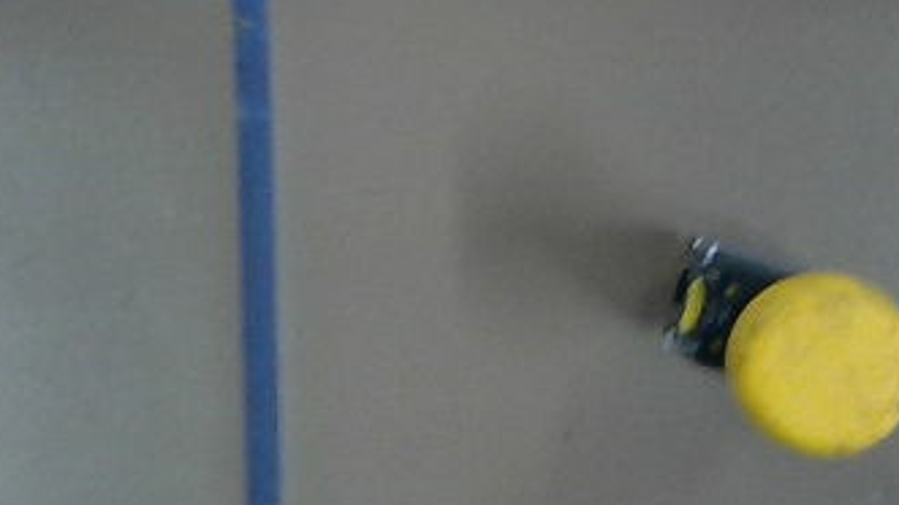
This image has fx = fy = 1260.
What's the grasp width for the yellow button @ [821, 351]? 1.5 inches.
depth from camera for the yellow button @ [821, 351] 10.3 inches.
